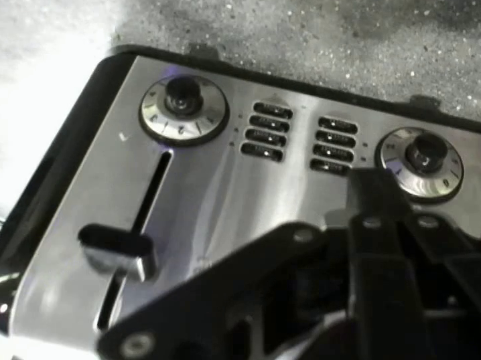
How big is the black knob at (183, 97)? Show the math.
Actual size ≈ 2.2 cm
Edge pixels: (183, 75), (183, 116)
Size in the image = 116 − 75 = 41 px
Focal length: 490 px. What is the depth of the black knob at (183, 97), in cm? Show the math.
Distance = focal length × actual size ÷ size in the image = 490 × 2.2 ÷ 41 = 26.3 cm
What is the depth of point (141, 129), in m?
0.267
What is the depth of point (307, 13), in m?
0.270
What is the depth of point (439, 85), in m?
0.296
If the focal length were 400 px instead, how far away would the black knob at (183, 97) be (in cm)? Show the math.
Distance = focal length × actual size ÷ size in the image = 400 × 2.2 ÷ 41 = 21.5 cm
